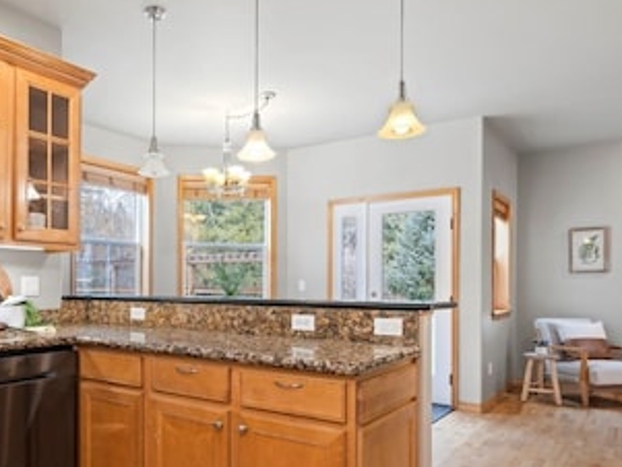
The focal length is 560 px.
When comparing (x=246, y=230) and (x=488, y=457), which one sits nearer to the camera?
(x=488, y=457)

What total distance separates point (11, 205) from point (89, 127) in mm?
2793

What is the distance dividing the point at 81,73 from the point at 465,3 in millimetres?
2138

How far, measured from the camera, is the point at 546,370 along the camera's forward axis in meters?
6.72

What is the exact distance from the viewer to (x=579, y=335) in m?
6.45

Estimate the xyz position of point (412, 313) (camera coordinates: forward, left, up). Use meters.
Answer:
(2.35, -0.37, -0.33)

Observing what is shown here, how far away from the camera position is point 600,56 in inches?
176

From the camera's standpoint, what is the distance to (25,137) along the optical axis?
2586mm

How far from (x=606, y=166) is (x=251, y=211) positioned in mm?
3849

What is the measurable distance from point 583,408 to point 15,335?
17.6ft

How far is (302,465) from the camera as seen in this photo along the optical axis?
1.89 meters

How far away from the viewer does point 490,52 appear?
167 inches

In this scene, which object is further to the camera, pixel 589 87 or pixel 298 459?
pixel 589 87

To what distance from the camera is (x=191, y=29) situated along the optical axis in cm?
349

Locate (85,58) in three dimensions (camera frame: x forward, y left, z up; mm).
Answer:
(3745, 1570, 1218)

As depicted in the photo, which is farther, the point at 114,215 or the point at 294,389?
the point at 114,215

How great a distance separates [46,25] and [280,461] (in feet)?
9.16

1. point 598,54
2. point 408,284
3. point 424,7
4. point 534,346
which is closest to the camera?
point 424,7

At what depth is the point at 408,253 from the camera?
596 cm

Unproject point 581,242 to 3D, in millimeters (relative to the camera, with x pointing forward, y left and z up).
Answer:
(7120, -2859, -160)

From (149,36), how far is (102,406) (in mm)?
2356

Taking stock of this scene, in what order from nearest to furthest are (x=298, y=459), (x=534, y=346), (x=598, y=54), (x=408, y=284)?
(x=298, y=459)
(x=598, y=54)
(x=408, y=284)
(x=534, y=346)

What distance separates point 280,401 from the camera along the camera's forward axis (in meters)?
1.95
